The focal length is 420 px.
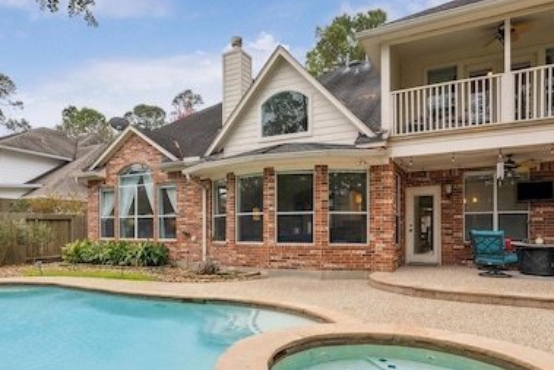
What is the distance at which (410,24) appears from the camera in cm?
941

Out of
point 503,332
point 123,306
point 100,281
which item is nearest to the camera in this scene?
point 503,332

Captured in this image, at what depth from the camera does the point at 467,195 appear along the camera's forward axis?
11.5m

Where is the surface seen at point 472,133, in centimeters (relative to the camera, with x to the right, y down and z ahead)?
(410, -107, 911)

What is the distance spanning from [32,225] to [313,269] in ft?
31.6

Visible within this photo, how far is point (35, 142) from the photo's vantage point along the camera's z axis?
23766 mm

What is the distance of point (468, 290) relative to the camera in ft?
24.8

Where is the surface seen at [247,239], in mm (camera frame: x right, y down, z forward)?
(-811, 1449, 11066)

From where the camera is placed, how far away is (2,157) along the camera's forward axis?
842 inches

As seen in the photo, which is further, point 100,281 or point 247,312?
point 100,281

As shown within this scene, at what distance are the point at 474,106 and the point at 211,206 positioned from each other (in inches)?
294

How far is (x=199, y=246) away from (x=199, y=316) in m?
5.24

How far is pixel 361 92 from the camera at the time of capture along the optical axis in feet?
42.9

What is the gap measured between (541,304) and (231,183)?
23.7 feet

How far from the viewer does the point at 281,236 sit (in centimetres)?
1053

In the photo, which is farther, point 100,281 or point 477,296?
point 100,281

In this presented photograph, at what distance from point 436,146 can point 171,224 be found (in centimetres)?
802

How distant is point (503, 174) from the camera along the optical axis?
9.57m

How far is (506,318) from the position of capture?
247 inches

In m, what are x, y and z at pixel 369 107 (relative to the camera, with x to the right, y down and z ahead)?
(2.53, -2.16, 11.85)

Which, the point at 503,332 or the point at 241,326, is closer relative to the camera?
the point at 503,332

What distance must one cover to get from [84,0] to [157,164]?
29.3 feet

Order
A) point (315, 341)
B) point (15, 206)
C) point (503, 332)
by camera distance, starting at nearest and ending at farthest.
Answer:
point (315, 341)
point (503, 332)
point (15, 206)
